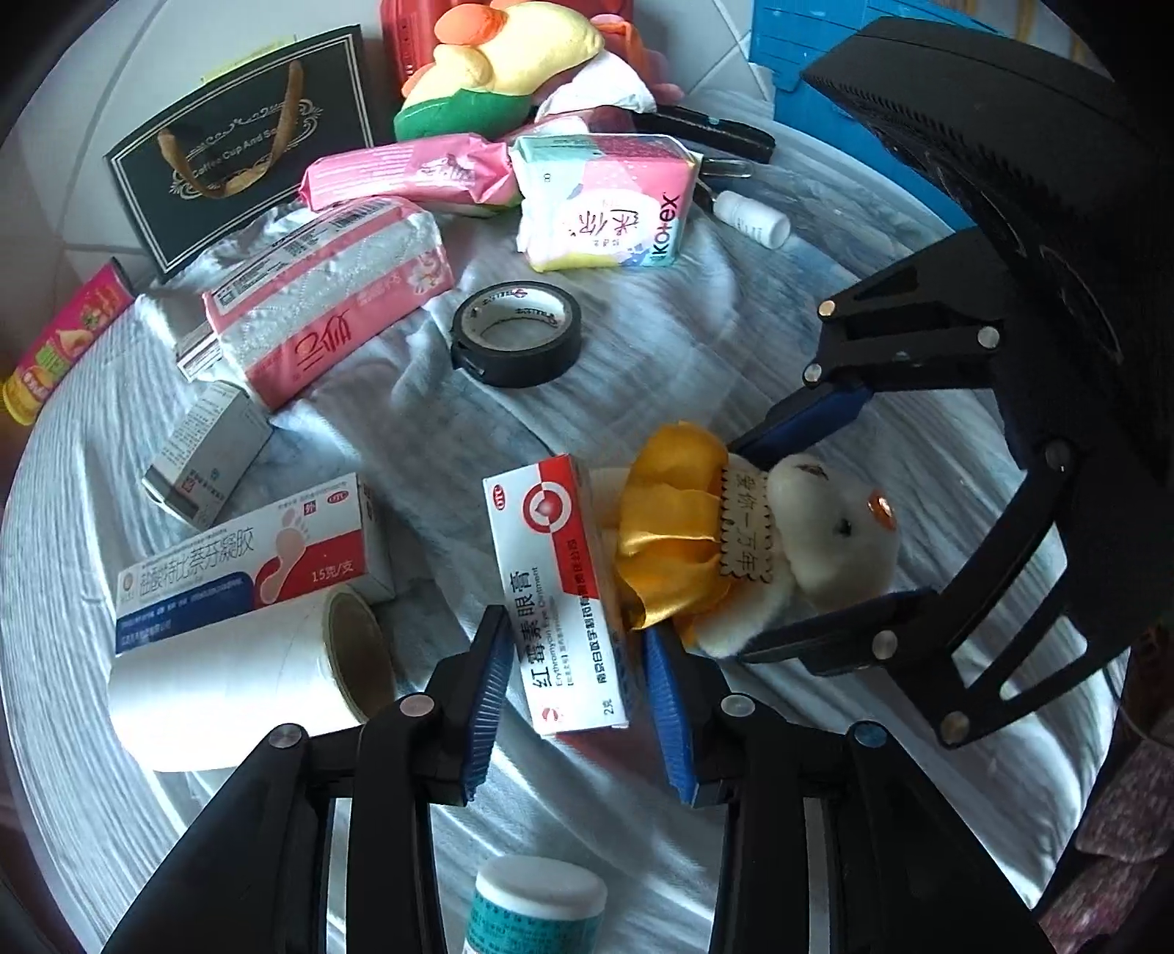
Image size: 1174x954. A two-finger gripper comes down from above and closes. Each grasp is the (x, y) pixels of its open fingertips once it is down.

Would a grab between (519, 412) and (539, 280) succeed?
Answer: No

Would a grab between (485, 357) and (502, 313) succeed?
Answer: No

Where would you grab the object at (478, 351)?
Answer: [[429, 349], [605, 325]]

